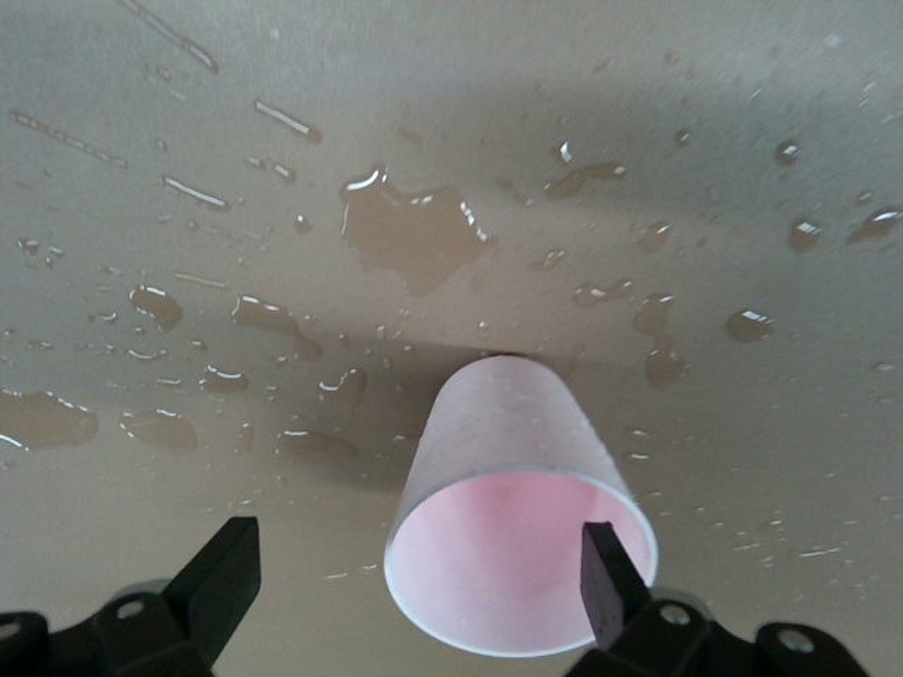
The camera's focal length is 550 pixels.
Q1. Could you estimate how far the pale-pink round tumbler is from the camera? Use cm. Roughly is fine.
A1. 14

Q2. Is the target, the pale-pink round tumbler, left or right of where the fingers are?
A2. right

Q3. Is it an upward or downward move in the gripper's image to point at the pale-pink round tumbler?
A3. up

